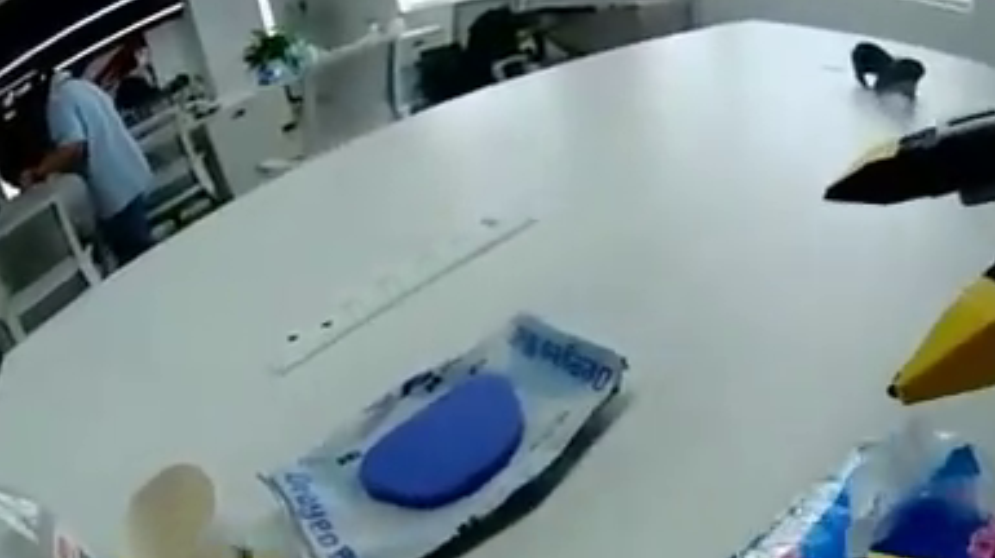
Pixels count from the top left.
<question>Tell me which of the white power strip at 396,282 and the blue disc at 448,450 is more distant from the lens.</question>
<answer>The white power strip is farther.</answer>
